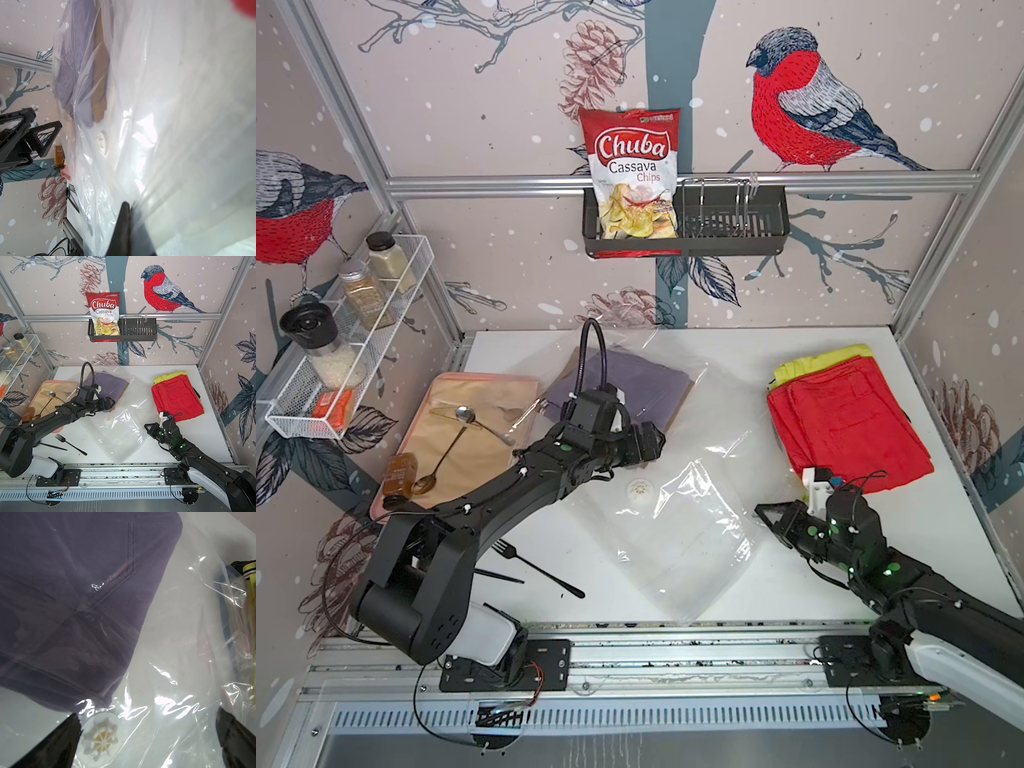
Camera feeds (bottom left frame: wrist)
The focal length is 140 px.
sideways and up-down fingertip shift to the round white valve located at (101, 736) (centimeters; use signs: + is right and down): (-6, 9)
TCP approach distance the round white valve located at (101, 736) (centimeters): 4
